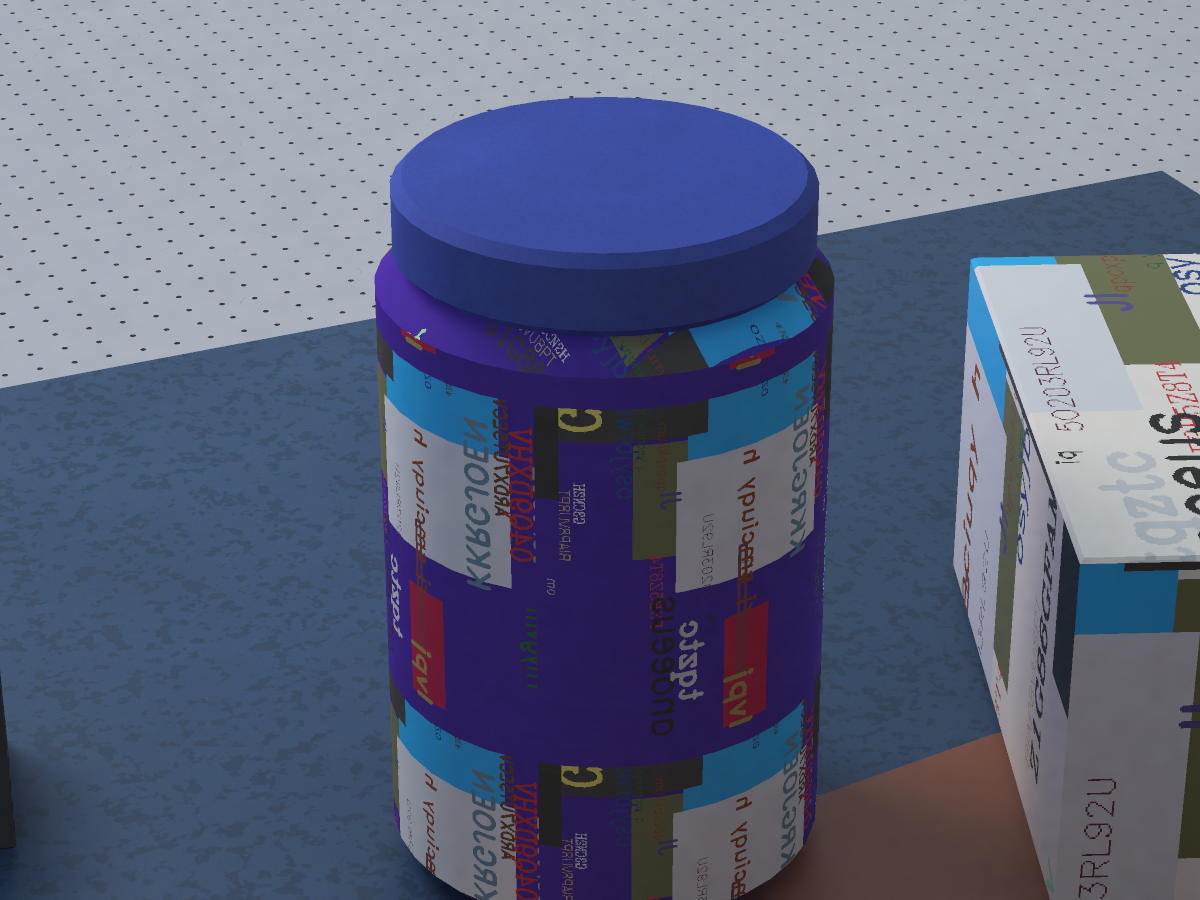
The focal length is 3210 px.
<question>Report the depth value at the jar located at (604,499).</question>
<answer>approximately 53.4 cm</answer>
<question>Camera-to-spot at pixel (664,171) range?</question>
<answer>approximately 55.0 cm</answer>
<question>How far back from the lens is the spot at pixel (407,249)?</question>
<answer>approximately 54.0 cm</answer>
